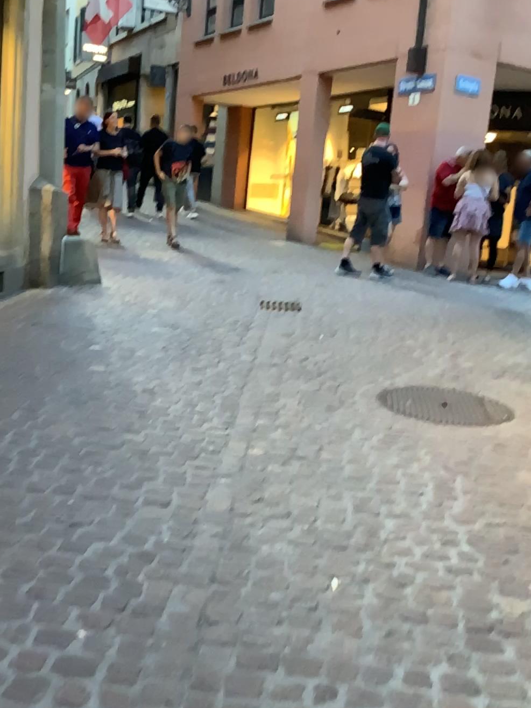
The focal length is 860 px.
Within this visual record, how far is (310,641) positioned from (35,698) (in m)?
0.73

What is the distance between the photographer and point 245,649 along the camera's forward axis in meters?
2.21

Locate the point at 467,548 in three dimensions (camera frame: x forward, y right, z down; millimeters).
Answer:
(2912, 686, 661)

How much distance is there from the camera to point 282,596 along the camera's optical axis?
98.2 inches

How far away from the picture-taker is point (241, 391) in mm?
4610

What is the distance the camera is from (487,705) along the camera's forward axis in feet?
6.73

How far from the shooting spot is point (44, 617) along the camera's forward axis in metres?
2.25

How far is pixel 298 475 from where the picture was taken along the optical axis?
3490mm

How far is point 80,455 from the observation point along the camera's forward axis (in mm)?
3458

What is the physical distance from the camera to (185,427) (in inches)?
155

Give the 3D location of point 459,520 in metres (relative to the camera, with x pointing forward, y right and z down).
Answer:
(3.16, 0.71, 0.61)

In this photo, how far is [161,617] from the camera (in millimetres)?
2332

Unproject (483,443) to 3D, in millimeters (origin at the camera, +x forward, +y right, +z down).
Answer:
(4109, 1044, 429)
